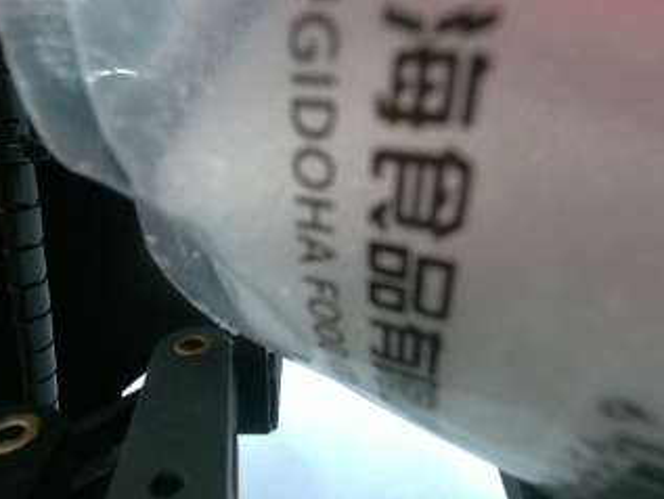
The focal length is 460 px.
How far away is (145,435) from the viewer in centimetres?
6.5

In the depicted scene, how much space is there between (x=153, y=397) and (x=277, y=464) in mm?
224

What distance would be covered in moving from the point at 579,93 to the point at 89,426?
0.083 m

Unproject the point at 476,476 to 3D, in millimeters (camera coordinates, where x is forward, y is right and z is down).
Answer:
(219, 68, 108)

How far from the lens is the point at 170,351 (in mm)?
84

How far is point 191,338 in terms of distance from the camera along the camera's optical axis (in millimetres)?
89

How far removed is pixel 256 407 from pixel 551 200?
6.9 cm

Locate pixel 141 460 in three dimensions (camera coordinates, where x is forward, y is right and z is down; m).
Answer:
(0.061, -0.026, 0.029)

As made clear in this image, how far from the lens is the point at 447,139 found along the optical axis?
44 millimetres

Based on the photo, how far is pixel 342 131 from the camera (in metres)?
0.048

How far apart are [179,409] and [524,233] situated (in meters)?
0.056

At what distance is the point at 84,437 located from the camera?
0.240ft

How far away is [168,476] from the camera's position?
59 millimetres

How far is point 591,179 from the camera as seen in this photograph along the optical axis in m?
0.041

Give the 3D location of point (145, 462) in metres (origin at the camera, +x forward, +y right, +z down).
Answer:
(0.060, -0.025, 0.029)

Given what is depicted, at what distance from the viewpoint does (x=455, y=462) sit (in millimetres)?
228

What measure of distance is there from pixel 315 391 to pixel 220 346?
225 millimetres

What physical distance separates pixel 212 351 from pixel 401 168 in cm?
5.6
